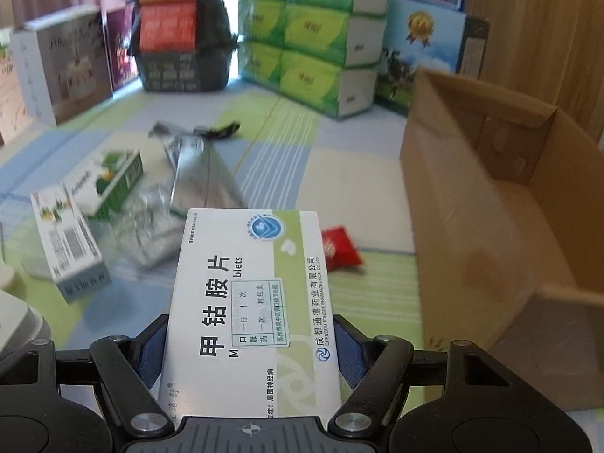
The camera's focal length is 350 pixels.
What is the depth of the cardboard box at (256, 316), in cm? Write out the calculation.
Real size ≈ 6.2 cm
Endpoints: (170, 316), (332, 317)
Size in pixels = √((332 - 170)² + (317 - 316)²) = 162 px
Distance = focal length · real size / size in pixels = 350 · 6.2 / 162 = 13.4 cm
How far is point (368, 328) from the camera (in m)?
0.247
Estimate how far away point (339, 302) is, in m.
0.266
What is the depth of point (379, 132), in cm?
48.1
